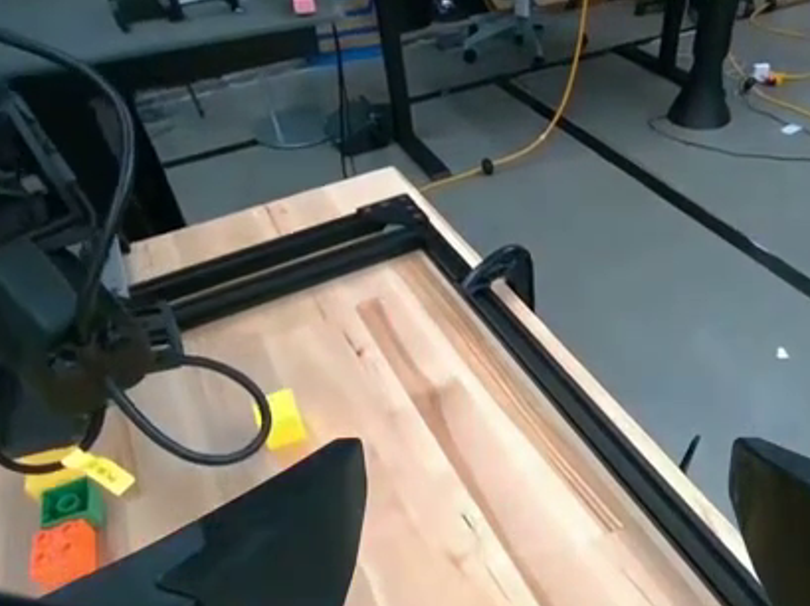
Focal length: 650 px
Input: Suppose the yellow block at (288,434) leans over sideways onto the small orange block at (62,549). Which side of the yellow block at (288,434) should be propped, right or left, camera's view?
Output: left
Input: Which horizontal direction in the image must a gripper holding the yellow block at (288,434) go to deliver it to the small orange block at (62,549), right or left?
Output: left
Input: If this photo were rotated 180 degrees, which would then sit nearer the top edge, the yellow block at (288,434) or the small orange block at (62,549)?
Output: the small orange block
